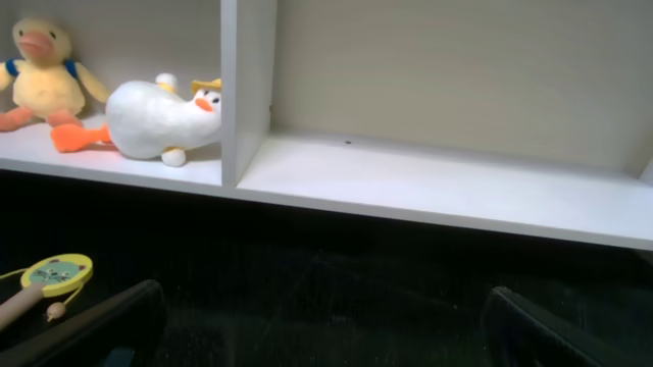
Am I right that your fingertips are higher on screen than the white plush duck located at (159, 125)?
No

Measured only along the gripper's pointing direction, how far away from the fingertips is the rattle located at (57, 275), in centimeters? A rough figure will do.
15 cm

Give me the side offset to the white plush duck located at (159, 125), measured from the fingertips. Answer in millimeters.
164 mm to the left

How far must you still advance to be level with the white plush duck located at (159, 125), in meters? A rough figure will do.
0.23 m

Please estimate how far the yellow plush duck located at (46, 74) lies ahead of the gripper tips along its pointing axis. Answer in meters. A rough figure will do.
0.31 m

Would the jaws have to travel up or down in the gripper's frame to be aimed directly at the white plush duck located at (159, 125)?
Down

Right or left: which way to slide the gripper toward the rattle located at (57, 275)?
Left

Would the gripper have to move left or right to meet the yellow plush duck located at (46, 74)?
Left

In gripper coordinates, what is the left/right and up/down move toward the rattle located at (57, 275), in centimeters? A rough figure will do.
25 cm to the left; 15 cm down

